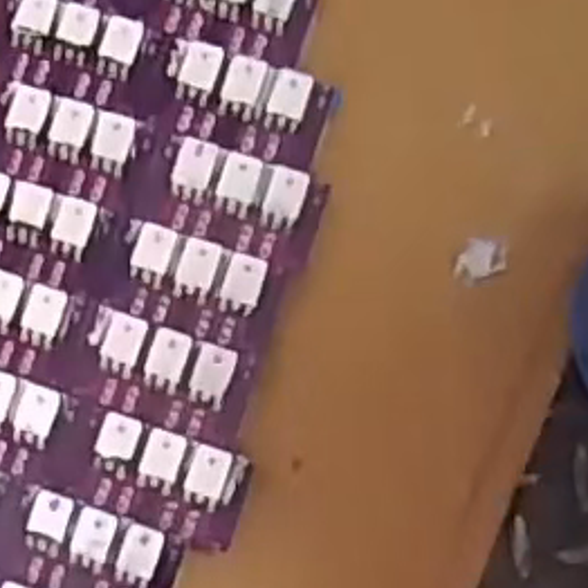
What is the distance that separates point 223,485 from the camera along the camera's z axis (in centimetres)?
52.6

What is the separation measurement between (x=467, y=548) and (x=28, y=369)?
0.202m

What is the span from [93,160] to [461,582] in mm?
239

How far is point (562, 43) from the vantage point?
1.805 ft

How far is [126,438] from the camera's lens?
1.735 ft

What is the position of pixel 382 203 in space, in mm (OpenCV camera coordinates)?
(38, -39, 542)

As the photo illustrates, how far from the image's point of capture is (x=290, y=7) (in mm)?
539

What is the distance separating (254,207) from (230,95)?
0.165 ft

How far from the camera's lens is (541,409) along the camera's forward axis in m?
0.543

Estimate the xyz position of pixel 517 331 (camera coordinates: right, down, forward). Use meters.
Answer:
(0.095, 0.016, 0.542)

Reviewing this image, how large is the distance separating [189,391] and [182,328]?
0.027 m

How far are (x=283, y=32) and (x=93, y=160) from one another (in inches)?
3.89

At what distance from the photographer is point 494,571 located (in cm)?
54.0

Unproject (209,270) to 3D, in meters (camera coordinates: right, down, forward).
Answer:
(-0.036, -0.010, 0.531)

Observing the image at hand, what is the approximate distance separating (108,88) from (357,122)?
0.109m

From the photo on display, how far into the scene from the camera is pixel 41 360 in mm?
532

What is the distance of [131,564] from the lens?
0.523 metres

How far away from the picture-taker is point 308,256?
537 mm
